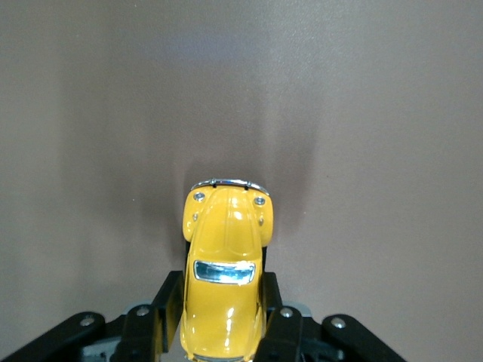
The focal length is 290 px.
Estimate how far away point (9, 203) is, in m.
0.163
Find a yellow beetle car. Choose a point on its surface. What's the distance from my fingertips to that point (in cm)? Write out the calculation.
Where the fingertips would meet: pixel (224, 288), depth ≈ 16.4 cm
Yellow beetle car: pixel (229, 213), depth ≈ 14.4 cm
Ahead = object depth - fingertip depth = 14.4 - 16.4 = -2.0 cm
Right of the fingertips ≈ 0.4 cm
Down from the fingertips ≈ -4.5 cm
Straight-line distance = √(ahead² + right² + down²) = √((-2.0)² + 0.4² + (-4.5)²) = 4.9 cm
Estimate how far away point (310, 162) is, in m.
0.166
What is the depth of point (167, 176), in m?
0.164
